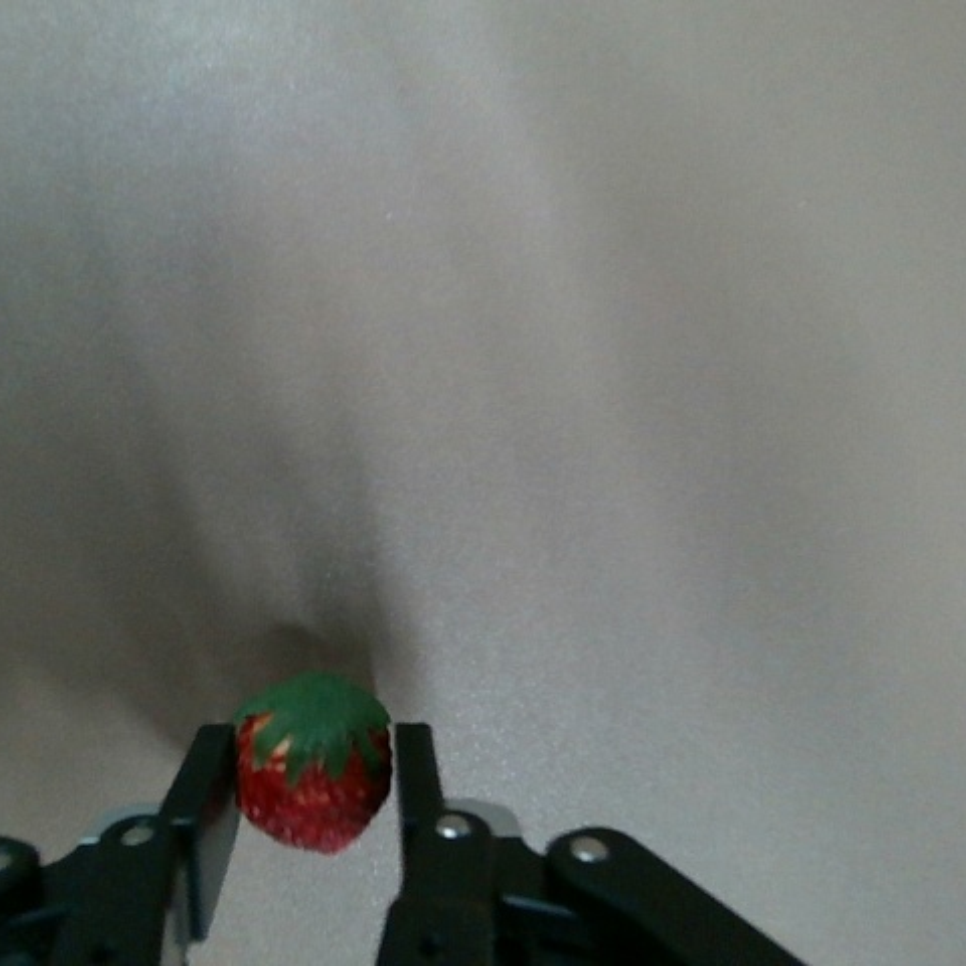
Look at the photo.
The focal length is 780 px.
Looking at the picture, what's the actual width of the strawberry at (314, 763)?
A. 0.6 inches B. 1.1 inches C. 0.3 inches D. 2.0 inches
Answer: B
